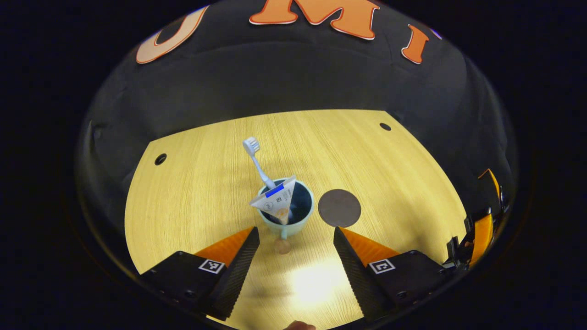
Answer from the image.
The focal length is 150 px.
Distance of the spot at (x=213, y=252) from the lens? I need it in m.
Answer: The spot at (x=213, y=252) sits about 0.083 m away.
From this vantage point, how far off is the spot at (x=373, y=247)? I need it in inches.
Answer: Estimated at 3.5 in.
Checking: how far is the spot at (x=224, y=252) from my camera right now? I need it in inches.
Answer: The depth is 3.4 in.
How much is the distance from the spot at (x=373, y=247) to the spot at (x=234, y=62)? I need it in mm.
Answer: 534 mm or so.
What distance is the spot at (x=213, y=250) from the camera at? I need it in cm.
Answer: The spot at (x=213, y=250) sits about 8.7 cm away.
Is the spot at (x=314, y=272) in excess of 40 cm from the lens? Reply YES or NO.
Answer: NO
